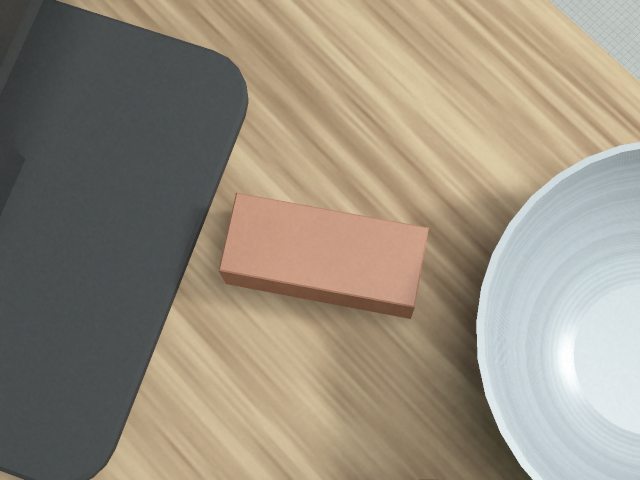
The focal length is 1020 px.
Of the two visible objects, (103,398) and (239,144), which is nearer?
(103,398)

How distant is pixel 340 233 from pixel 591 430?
14.2 centimetres

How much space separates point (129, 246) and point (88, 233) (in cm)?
2.1

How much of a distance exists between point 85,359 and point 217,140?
0.119 m

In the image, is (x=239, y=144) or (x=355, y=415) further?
(x=239, y=144)

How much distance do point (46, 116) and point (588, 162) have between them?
255mm

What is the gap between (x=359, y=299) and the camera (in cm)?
45.1

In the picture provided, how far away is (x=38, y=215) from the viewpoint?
48.0 centimetres

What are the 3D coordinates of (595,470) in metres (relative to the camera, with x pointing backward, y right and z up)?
(-0.440, 0.119, -0.100)

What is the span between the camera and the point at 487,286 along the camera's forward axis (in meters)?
0.415

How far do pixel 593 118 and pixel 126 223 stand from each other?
230mm

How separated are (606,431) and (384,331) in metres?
0.108

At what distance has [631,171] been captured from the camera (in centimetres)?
44.4

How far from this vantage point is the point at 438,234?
0.483m

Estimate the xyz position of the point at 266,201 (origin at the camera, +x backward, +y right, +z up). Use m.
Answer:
(-0.458, -0.024, 0.017)

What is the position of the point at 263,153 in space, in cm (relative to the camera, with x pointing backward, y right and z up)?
(-49.5, -2.7, 4.2)

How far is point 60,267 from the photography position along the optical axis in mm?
473

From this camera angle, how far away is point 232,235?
1.489 ft

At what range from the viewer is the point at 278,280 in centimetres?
44.9

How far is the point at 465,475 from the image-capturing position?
45.5cm
